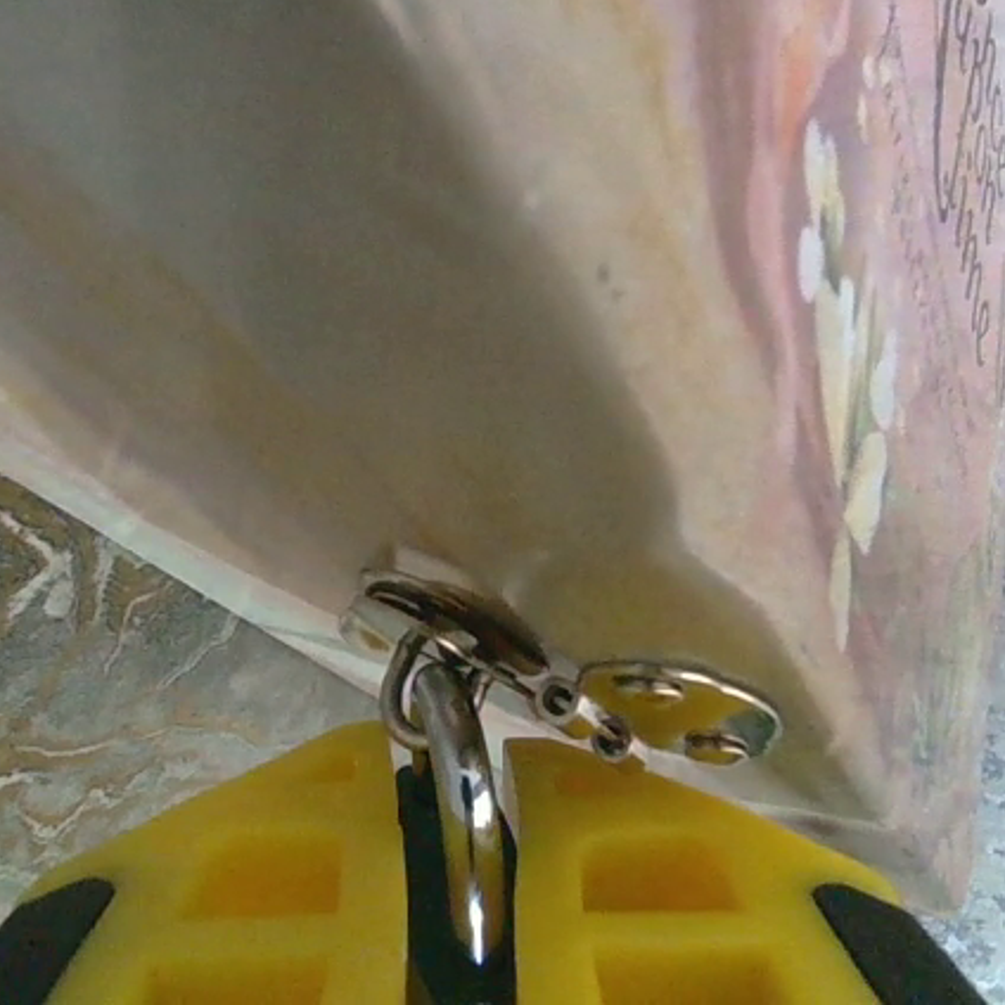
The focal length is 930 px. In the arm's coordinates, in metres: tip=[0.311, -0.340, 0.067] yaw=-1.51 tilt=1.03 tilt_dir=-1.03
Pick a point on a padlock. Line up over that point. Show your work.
Padlock: pixel (472, 840)
Going straight down, the gripper lands at: (142, 697)
Gap right in the picture ≈ -0.020 m (measured parallel to the ground, though from here the point appears right of the landing spot)
Gap up in the picture ≈ 0.006 m (measured parallel to the ground, though from here the point appears below the landing spot)
Picture right, in the arm's axes = (cos(yaw), sin(yaw)) = (cos(-1.51), sin(-1.51)) = (0.061, -0.998)
Picture up, in the arm's axes = (-sin(yaw), cos(yaw)) = (0.998, 0.061)
Move = gap right * picture right + gap up * picture up = -0.020 * (0.061, -0.998) + 0.006 * (0.998, 0.061) = (0.005, 0.020) m
Goal = tip + move = (0.311, -0.340) + (0.005, 0.020) = (0.316, -0.320) m
Distance to move = sqrt(0.005^2 + 0.020^2) = 0.021 m
Lined up to begin with (within 0.02 m)? 0.021 >= 0.02, so no
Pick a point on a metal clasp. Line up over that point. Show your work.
Metal clasp: pixel (449, 622)
Going straight down, the gripper lands at: (142, 697)
Gap right in the picture ≈ -0.006 m (measured parallel to the ground, though from here the point appears right of the landing spot)
Gap up in the picture ≈ 0.018 m
Picture right, in the arm's axes = (cos(yaw), sin(yaw)) = (cos(-1.51), sin(-1.51)) = (0.061, -0.998)
Picture up, in the arm's axes = (-sin(yaw), cos(yaw)) = (0.998, 0.061)
Move = gap right * picture right + gap up * picture up = -0.006 * (0.061, -0.998) + 0.018 * (0.998, 0.061) = (0.018, 0.007) m
Goal = tip + move = (0.311, -0.340) + (0.018, 0.007) = (0.329, -0.333) m
Distance to move = sqrt(0.018^2 + 0.007^2) = 0.019 m
Lined up to begin with (within 0.02 m)? 0.019 < 0.02, so yes
